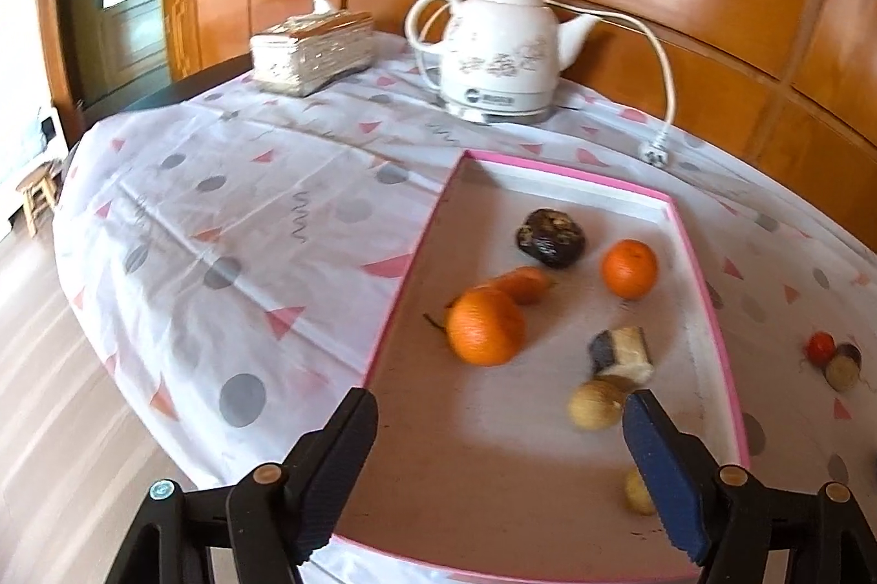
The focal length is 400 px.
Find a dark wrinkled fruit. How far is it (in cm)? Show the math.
Pixel: (550, 236)
Endpoints: (524, 221), (582, 254)
Size in pixels = √((582 − 524)² + (254 − 221)²) = 67 px
Real size ≈ 4.6 cm
Depth = focal length × real size / size in pixels = 400 × 4.6 / 67 = 27.5 cm
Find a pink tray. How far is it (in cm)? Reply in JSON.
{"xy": [478, 479], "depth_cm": 16.8}
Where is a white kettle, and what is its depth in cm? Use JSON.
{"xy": [503, 50], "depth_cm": 38.3}
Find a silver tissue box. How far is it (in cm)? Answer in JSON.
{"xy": [302, 53], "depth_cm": 41.9}
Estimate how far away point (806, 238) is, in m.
0.358
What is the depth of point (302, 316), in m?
0.217
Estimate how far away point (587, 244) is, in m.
0.301
